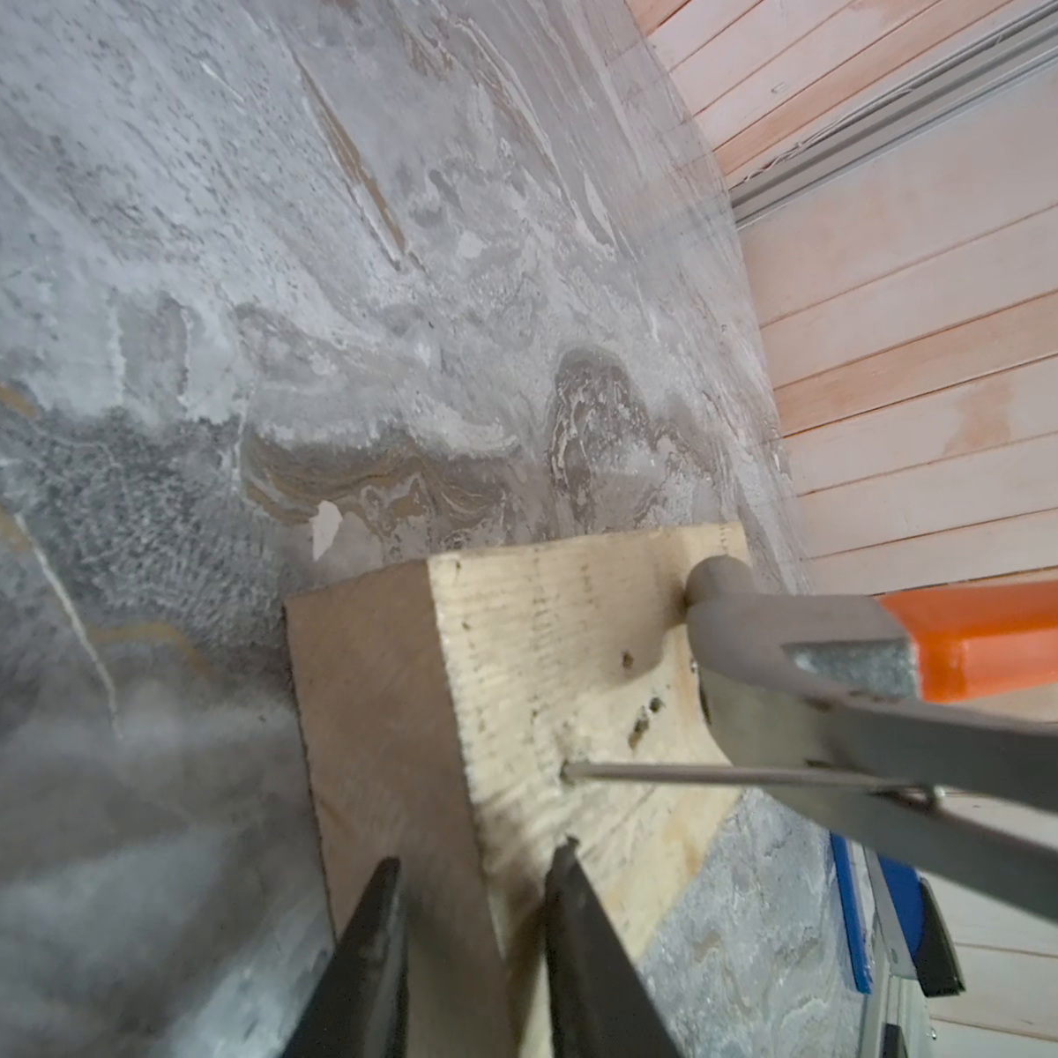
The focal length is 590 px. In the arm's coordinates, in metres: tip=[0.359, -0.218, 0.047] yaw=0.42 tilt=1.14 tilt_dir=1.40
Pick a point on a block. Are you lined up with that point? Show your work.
Block: at (525, 641)
Where the gripper would land, going straight down: (477, 876)
Offset right in the picture ≈ 0.002 m
Offset up in the picture ≈ 0.035 m
Picture right, in the arm's axes = (cos(yaw), sin(yaw)) = (cos(0.42), sin(0.42)) = (0.913, 0.408)
Picture up, in the arm's axes = (-sin(yaw), cos(yaw)) = (-0.408, 0.913)
Move = offset right × picture right + offset up × picture up = 0.002 × (0.913, 0.408) + 0.035 × (-0.408, 0.913) = (-0.012, 0.033) m
Goal = tip + move = (0.359, -0.218) + (-0.012, 0.033) = (0.347, -0.185) m
Length of the move = √((-0.012)² + 0.033²) = 0.035 m
Lined up (within 0.02 m)? 0.035 ≥ 0.02, so no
